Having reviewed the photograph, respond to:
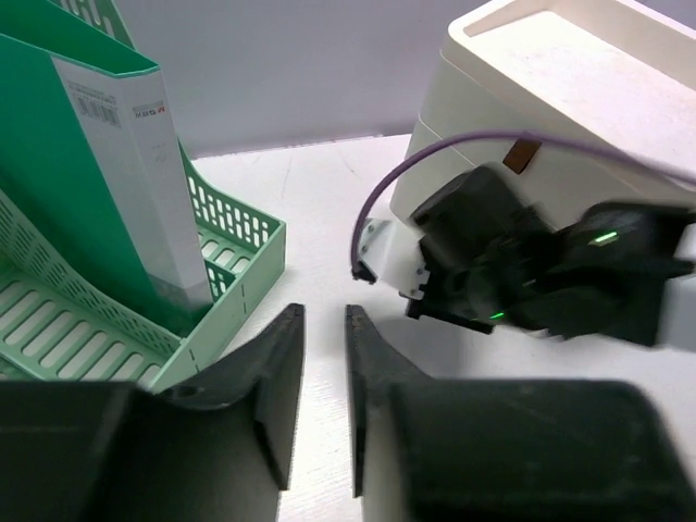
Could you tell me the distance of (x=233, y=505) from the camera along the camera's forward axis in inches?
2.47

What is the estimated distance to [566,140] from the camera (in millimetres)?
363

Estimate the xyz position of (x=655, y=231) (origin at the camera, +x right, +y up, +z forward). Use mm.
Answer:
(174, 19, 233)

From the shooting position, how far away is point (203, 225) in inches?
21.10

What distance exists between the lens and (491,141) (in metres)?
0.421

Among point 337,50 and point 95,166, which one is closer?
point 95,166

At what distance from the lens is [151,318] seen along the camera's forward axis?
44.1 cm

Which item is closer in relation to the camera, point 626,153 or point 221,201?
point 626,153

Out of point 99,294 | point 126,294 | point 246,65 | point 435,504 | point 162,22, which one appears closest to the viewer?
point 435,504

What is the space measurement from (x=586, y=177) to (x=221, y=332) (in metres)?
0.366

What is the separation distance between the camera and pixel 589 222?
0.846 ft

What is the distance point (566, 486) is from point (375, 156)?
0.665m

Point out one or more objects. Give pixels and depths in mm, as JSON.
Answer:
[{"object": "folder", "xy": [65, 163], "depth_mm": 270}]

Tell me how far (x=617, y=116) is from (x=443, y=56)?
17.0 centimetres

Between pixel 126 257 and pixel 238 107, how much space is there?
12.82 inches

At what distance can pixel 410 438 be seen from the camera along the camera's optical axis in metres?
0.031

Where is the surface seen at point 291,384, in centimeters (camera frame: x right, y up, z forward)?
(-1.1, -2.9, 10.2)

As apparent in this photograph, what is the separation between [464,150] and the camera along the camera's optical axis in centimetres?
45.3
